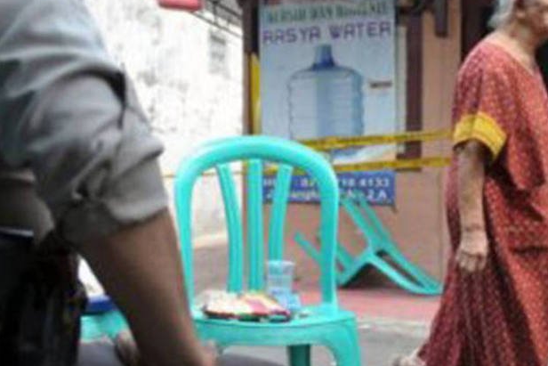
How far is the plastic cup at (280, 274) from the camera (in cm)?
308.6
